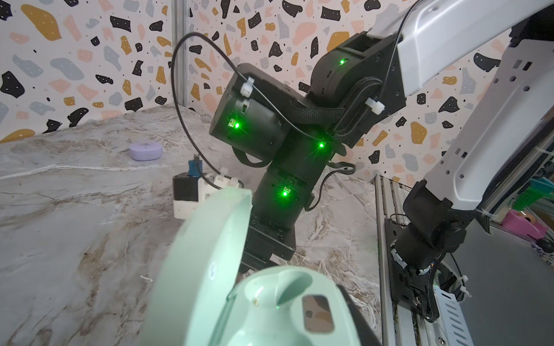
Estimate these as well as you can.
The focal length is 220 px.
**Which of these is closer to the viewer: point (516, 241) or point (53, 292)?
(A) point (53, 292)
(B) point (516, 241)**
(A) point (53, 292)

**Tell me the distance between point (516, 241) and point (53, 292).
(A) 0.94 metres
(B) 0.47 metres**
(A) 0.94 metres

**What's the depth of point (274, 135) in this frame?
(A) 0.13 metres
(B) 0.20 metres**
(B) 0.20 metres

**Point (510, 79) further away than point (101, 107)?
(A) Yes
(B) No**
(B) No

**what depth is point (330, 116) at
(A) 0.51 metres
(B) 0.32 metres
(C) 0.20 metres**
(C) 0.20 metres

